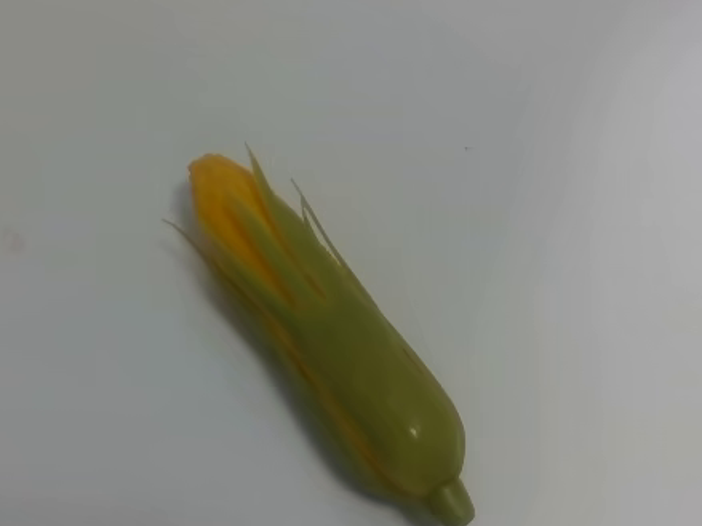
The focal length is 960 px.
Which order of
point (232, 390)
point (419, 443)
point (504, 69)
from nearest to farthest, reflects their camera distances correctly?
1. point (419, 443)
2. point (232, 390)
3. point (504, 69)

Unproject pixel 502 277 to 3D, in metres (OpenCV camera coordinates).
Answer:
(0.069, 0.007, 0.443)

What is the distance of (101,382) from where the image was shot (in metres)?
0.404

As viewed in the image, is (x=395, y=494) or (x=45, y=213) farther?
(x=45, y=213)

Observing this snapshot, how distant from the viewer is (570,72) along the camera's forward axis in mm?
523

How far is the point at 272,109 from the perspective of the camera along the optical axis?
502 mm

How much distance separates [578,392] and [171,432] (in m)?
0.169

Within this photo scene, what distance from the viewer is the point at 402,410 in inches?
14.14

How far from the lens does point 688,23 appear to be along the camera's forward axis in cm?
54.7

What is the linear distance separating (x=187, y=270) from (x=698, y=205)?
9.56 inches

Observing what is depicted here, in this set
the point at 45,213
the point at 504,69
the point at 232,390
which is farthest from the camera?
the point at 504,69

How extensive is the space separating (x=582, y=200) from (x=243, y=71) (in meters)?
0.190

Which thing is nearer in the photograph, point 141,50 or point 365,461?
point 365,461

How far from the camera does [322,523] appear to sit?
37.2cm

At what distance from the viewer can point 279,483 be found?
0.380 metres

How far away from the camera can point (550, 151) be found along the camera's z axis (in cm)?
48.9

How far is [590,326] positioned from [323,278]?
12.4cm

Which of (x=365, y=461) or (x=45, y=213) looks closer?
(x=365, y=461)

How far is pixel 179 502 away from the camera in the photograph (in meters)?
0.374

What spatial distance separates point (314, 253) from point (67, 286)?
4.73 inches

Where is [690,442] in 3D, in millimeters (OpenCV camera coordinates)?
(135, 72, 398)

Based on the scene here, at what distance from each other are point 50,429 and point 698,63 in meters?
0.379

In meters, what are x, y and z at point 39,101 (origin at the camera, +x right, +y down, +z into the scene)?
(-0.164, -0.085, 0.501)
